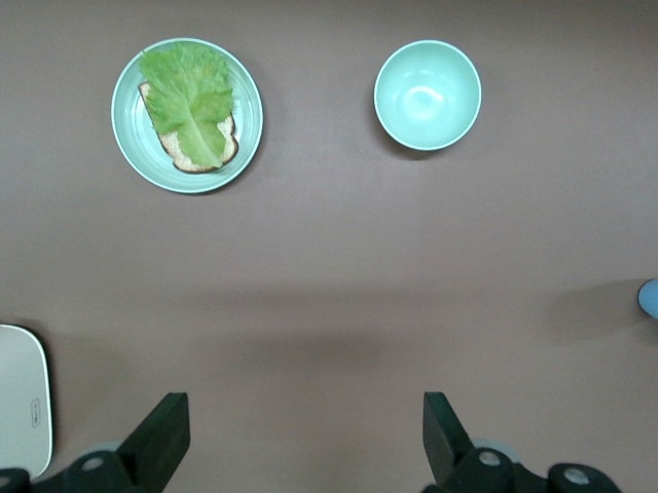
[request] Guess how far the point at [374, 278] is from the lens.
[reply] The camera is 22.7 inches from the point at [374, 278].
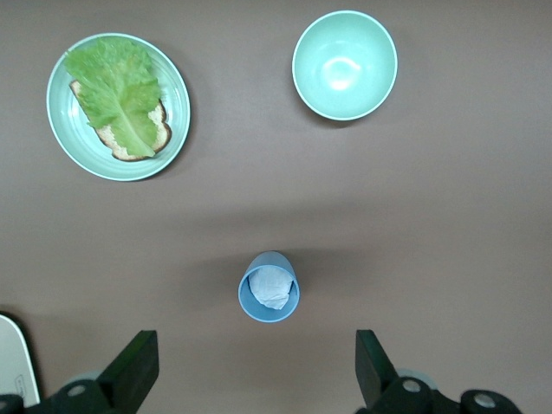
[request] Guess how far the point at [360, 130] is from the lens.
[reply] The camera is 19.5 inches from the point at [360, 130].
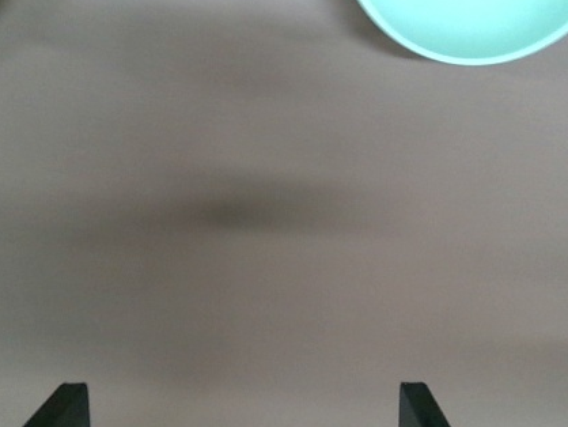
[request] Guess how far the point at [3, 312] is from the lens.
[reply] The camera is 13.9 inches from the point at [3, 312].
